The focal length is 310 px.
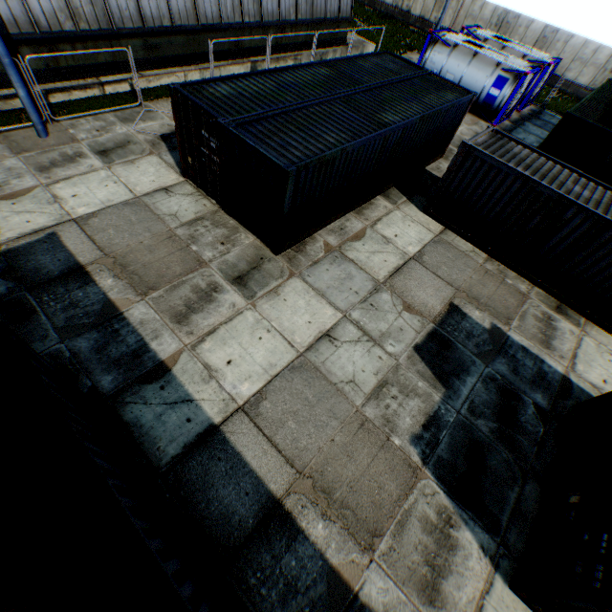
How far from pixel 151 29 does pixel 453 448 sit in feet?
68.0

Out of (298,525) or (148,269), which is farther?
(148,269)

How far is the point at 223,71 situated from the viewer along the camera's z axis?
1730 cm

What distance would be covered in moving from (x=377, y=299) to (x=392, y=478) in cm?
499

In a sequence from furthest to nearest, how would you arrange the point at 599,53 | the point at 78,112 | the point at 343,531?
the point at 599,53 → the point at 78,112 → the point at 343,531

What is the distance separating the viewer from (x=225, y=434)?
21.9ft

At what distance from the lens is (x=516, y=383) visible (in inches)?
345

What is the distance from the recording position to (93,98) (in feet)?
45.2

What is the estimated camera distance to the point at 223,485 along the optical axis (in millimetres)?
6133

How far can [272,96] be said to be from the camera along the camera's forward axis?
10.3 meters

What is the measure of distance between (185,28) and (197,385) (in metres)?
17.9

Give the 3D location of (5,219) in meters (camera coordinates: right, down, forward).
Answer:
(-8.84, -2.54, 8.99)

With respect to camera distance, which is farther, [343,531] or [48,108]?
[48,108]

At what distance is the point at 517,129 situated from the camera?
68.4ft

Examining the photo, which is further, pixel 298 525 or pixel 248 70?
pixel 248 70

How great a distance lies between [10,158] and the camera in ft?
34.6

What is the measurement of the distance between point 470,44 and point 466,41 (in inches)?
15.9

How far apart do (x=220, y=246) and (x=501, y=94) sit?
2099cm

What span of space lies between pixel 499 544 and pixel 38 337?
11186mm

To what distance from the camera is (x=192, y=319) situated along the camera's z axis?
8156mm

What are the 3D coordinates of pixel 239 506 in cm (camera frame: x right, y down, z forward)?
(-130, 392, 598)

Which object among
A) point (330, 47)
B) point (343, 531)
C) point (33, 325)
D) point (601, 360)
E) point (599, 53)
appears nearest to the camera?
point (343, 531)

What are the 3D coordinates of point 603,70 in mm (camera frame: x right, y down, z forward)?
(25872, -20473, 26578)
